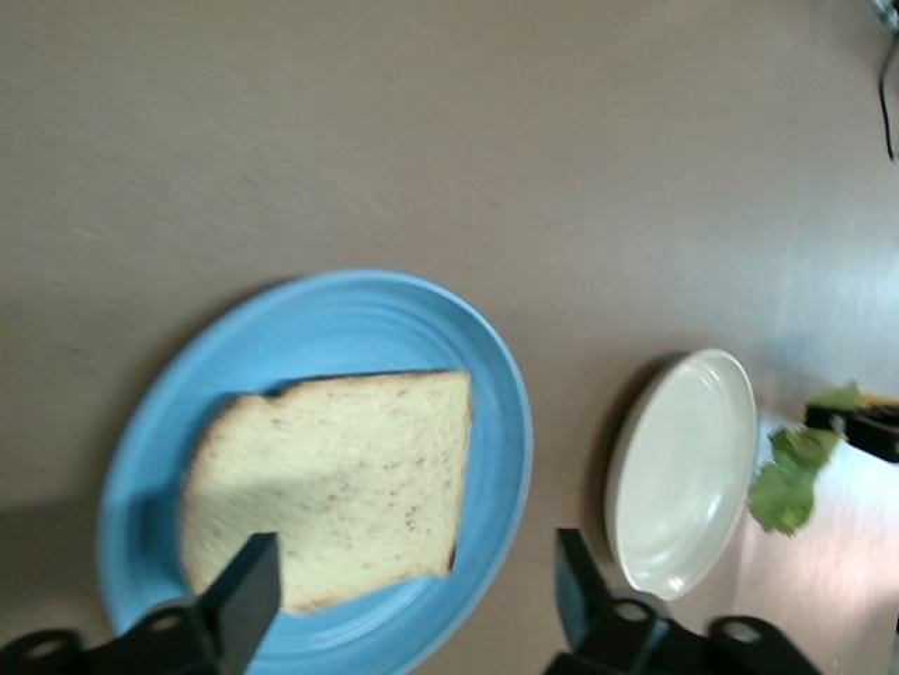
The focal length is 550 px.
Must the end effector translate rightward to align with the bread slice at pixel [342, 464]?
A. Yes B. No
B
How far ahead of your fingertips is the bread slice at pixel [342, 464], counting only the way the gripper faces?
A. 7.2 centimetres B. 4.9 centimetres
A
